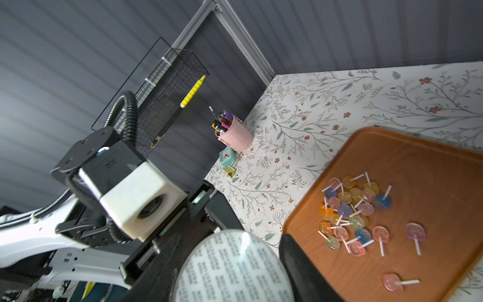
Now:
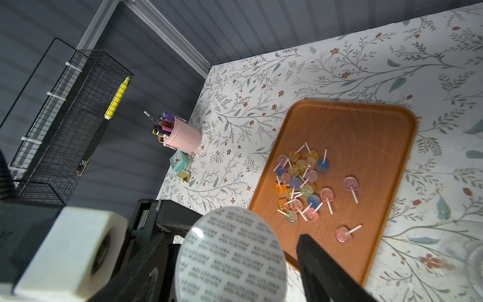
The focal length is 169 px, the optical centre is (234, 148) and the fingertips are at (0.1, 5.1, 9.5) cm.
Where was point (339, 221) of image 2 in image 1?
[391, 267]
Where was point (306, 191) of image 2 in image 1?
[355, 222]
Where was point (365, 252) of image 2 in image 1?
out of view
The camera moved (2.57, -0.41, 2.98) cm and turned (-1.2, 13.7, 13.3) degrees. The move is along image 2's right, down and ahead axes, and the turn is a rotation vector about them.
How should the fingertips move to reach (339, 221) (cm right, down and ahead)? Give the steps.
Match in image 1: (391, 267)
Lens distortion: small
Without the rotation = (391, 267) rotated by (1.2, -13.7, -13.3) degrees = (345, 214)
Parallax in y = 214 - 221 = -7 px, too small to triangulate
Estimated depth: about 28.4 cm
Right of the camera: about 17.8 cm
Down from the camera: about 11.4 cm
From the fingertips = (right, down, depth) - fingertips = (17.8, 11.4, 28.4) - (0.1, 5.1, 9.5) = (17.7, 6.3, 18.9) cm
Between the fingers? no
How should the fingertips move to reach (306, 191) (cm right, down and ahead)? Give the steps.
Match in image 1: (355, 222)
Lens distortion: small
Without the rotation = (355, 222) rotated by (1.2, -13.7, -13.3) degrees = (312, 187)
Parallax in x = 312 - 306 = 6 px, too small to triangulate
Estimated depth: about 32.5 cm
Right of the camera: about 13.9 cm
Down from the camera: about 7.7 cm
From the fingertips = (right, down, depth) - fingertips = (13.9, 7.7, 32.5) - (0.1, 5.1, 9.5) = (13.8, 2.6, 23.0) cm
Between the fingers? no
